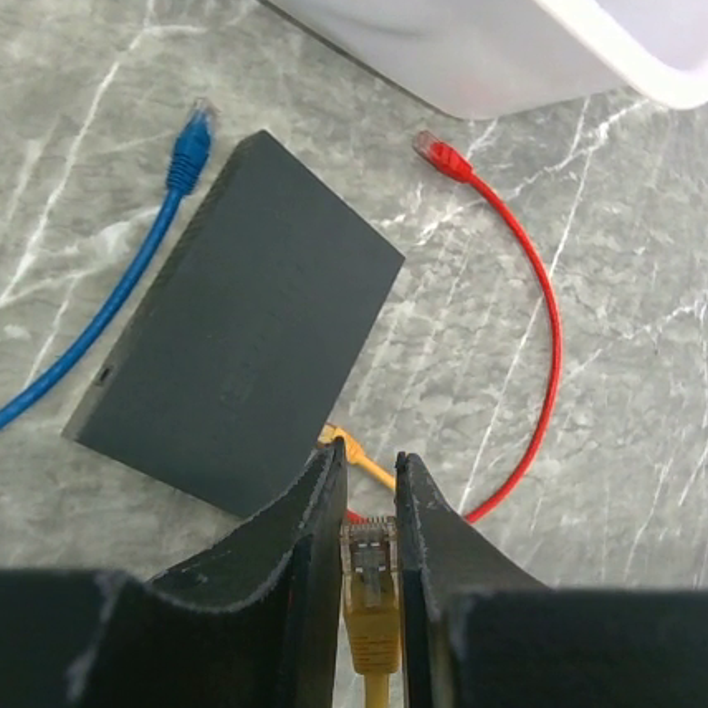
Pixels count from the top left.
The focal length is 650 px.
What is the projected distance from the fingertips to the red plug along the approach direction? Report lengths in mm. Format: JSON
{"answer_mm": 266}
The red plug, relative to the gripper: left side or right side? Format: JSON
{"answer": "right"}
